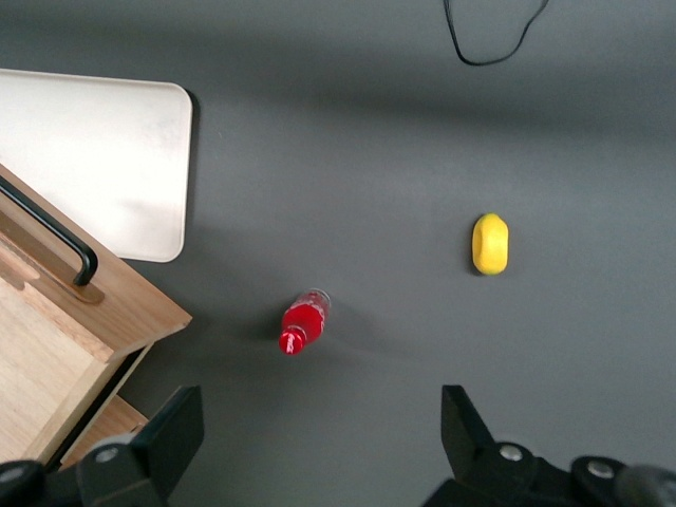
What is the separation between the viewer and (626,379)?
612 mm

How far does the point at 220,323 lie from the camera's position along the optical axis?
642 mm

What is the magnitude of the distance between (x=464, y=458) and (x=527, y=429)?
0.615 m

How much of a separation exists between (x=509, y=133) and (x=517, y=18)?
0.162 meters

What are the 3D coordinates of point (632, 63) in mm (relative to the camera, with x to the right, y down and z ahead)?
(410, -270, 571)

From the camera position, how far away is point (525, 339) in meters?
0.615

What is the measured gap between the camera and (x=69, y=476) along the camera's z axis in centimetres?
10.3

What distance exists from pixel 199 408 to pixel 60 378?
0.401 metres

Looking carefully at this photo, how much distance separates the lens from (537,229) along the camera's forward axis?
59.9cm

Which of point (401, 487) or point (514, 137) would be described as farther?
point (401, 487)

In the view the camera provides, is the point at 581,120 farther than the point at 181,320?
Yes

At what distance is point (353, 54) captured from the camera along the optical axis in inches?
23.32

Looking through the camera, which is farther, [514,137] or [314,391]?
[314,391]

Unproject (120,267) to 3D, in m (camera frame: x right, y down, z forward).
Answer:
(-0.247, 0.015, 0.450)

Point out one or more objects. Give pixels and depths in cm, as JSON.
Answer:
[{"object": "drawer", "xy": [42, 350], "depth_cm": 43.5}]

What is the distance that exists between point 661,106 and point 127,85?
78.5 cm

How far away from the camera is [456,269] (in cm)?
61.2

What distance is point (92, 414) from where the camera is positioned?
410mm
